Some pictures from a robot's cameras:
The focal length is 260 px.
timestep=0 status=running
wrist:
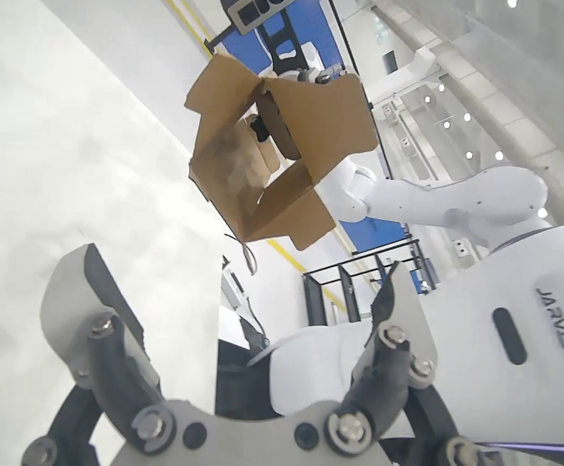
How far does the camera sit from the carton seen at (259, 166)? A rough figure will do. The image puts the carton seen at (259, 166) at a depth of 0.32m.
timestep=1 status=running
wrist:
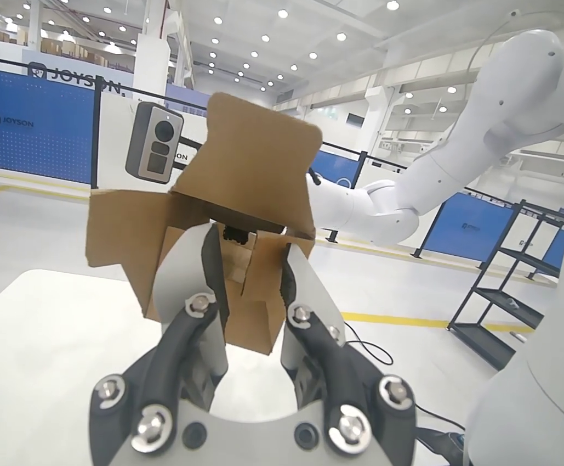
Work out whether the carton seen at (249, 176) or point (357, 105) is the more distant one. Comparing point (357, 105) and the carton seen at (249, 176), the more distant object is point (357, 105).
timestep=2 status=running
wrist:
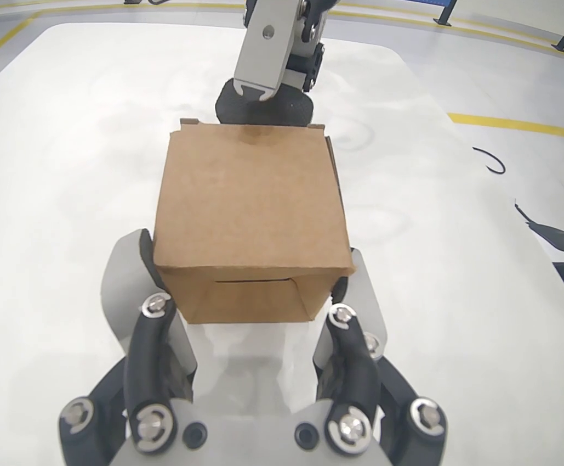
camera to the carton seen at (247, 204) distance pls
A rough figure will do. The distance between the lens and the carton seen at (247, 204) is 0.11m.
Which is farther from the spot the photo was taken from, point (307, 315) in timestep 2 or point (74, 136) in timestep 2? Between point (74, 136) in timestep 2 and point (307, 315) in timestep 2, the one that lies farther from the camera is point (74, 136) in timestep 2.
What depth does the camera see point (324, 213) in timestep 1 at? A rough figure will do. As far as I can tell, point (324, 213) in timestep 1 is 0.45m from the camera.
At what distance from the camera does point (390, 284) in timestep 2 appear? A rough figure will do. The estimated depth of point (390, 284) in timestep 2 from the camera is 0.20m.
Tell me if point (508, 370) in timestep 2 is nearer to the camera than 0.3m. yes
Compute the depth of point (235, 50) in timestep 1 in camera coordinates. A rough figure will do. The distance between the lens and point (235, 50) in timestep 1 is 5.65m.
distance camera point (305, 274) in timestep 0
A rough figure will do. Point (305, 274) in timestep 0 is at a depth of 2.68m.
